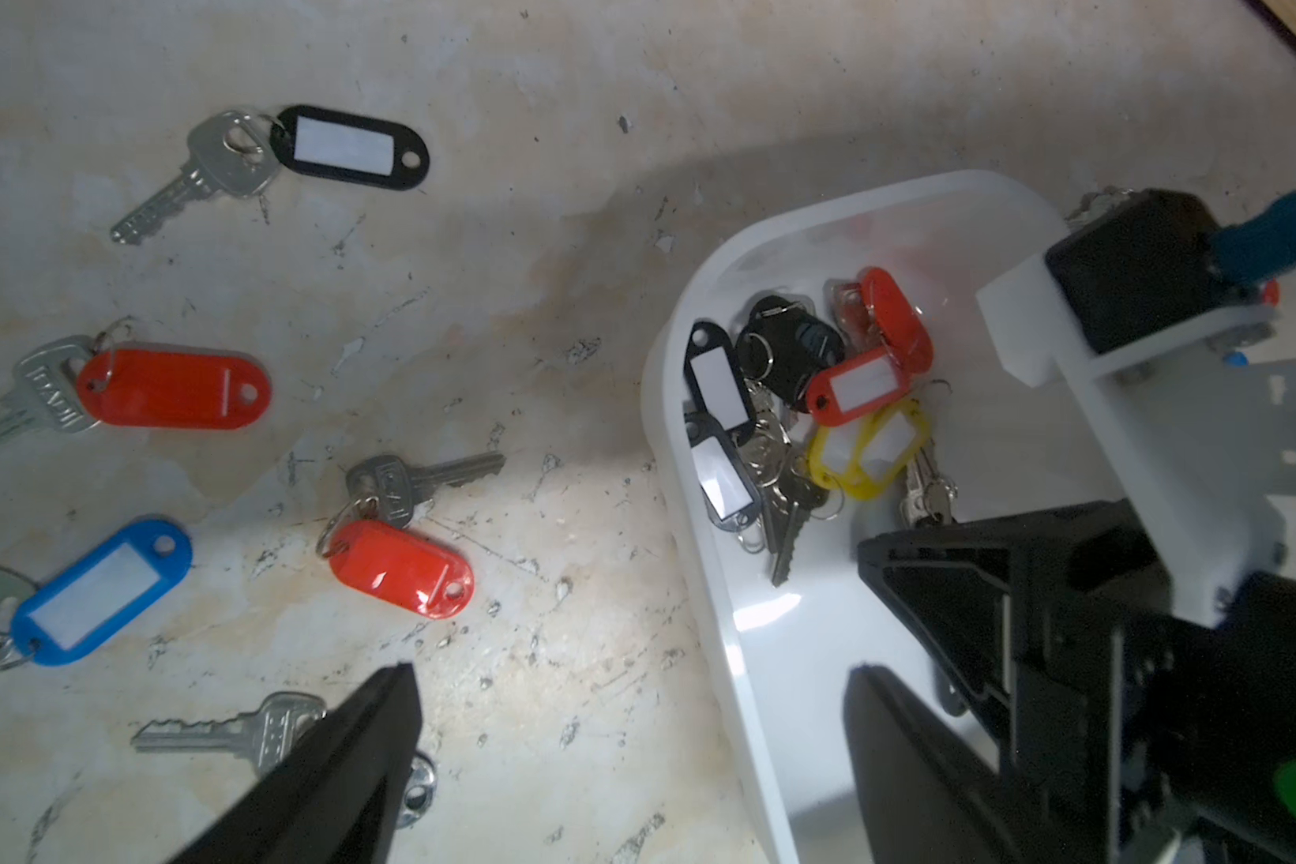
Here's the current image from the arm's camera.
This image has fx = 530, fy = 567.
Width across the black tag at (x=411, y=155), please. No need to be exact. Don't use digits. Two centimetres
